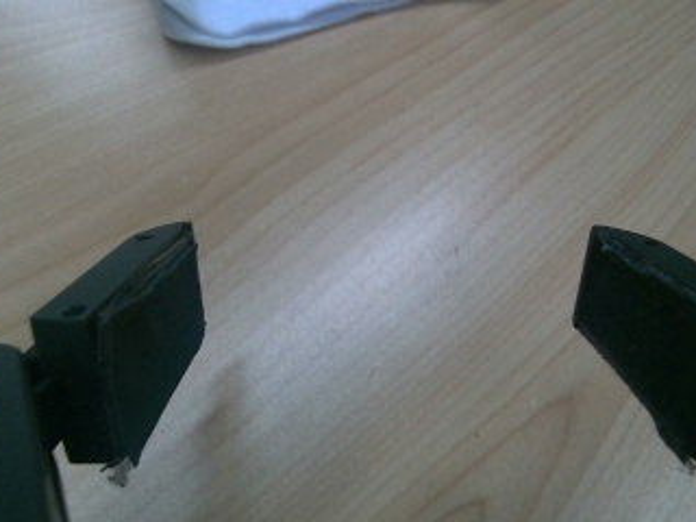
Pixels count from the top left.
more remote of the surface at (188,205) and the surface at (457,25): The surface at (457,25).
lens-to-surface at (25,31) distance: 0.182m.
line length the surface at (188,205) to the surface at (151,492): 0.083m.
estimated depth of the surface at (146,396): 0.078m.
